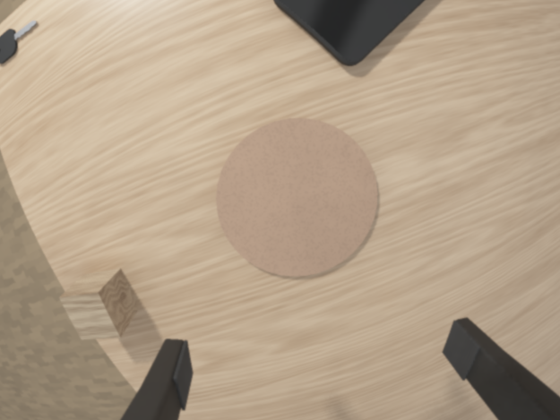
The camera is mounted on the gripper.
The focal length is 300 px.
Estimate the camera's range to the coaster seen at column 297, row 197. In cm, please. 18.5 cm
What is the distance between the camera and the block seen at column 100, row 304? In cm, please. 16.4 cm
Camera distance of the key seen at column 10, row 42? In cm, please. 14.0 cm
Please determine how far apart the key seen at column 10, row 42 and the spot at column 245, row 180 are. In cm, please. 21.9 cm
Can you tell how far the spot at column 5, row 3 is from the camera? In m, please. 0.573 m
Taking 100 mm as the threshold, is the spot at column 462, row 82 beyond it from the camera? yes
